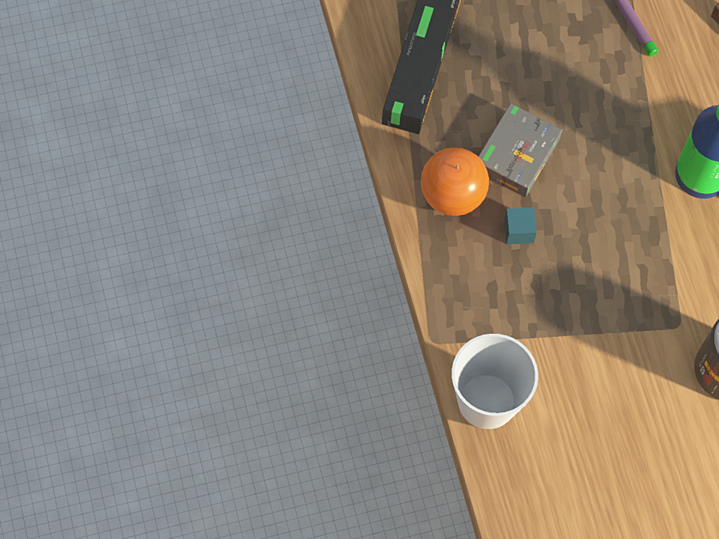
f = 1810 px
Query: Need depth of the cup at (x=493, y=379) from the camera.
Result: 2.0 m
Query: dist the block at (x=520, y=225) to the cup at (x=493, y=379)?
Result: 0.2 m
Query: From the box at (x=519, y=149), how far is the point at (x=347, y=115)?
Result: 0.8 m
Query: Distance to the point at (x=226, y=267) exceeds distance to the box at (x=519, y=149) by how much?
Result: 0.7 m
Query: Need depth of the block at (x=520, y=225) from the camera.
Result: 2.0 m
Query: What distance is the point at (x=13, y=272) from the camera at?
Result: 2.7 m
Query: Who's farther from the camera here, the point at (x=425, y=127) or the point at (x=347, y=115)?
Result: the point at (x=347, y=115)
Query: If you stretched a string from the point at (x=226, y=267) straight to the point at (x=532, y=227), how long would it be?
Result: 0.8 m
